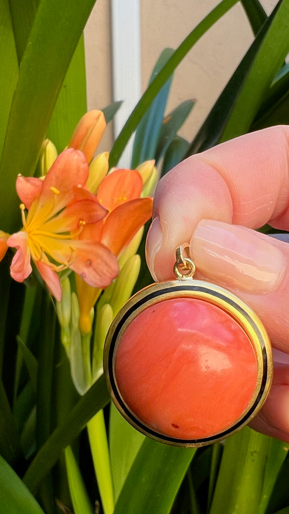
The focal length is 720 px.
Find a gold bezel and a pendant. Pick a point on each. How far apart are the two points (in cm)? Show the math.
Gold bezel: pixel (216, 300), depth ≈ 11.7 cm
Pendant: pixel (186, 360), depth ≈ 11.3 cm
Offset in the image plane ≈ 1.1 cm
Depth offset = 11.7 - 11.3 = 0.4 cm
Distance = √(offset in the image plane² + depth offset²) = √(1.1² + 0.4²) = 1.2 cm
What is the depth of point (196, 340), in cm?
11.3
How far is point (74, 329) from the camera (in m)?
0.166
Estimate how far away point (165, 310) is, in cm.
11.6
